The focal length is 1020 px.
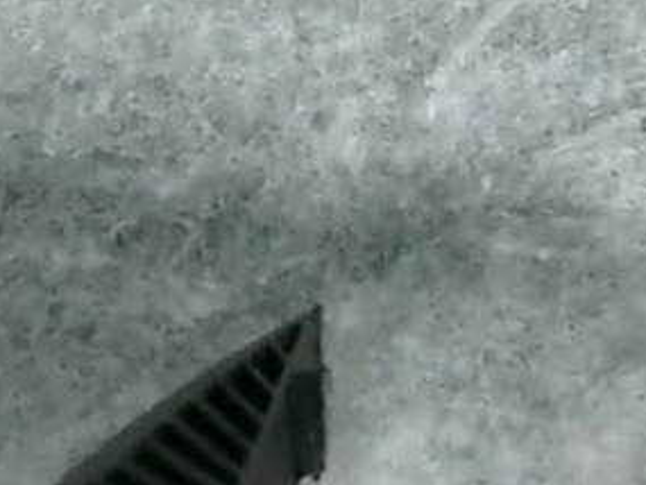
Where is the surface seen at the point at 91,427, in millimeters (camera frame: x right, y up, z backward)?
(-37, -30, -168)

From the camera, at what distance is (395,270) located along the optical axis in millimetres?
169

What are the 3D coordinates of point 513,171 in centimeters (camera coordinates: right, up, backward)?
(3.2, 1.2, -17.1)

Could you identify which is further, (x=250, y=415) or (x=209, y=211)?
(x=209, y=211)

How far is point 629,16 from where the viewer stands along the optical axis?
17.4 centimetres

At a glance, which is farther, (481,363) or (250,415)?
(481,363)

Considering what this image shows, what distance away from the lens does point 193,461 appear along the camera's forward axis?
108 millimetres

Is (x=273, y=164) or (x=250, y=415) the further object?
(x=273, y=164)

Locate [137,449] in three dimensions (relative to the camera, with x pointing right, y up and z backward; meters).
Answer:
(-0.019, -0.021, -0.107)

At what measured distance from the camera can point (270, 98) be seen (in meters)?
0.174

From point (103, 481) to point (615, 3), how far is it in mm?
121

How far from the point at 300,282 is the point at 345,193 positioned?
0.017m

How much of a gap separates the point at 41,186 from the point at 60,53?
0.077ft

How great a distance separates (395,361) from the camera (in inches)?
6.59

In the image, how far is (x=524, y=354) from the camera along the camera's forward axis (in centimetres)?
16.7

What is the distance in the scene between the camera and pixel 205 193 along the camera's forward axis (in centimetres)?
17.2

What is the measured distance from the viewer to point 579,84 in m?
0.172

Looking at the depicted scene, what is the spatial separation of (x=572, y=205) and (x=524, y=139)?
0.014m

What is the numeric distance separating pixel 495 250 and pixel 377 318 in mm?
23

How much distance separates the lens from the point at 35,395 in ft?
0.554

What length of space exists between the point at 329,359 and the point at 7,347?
5.3cm
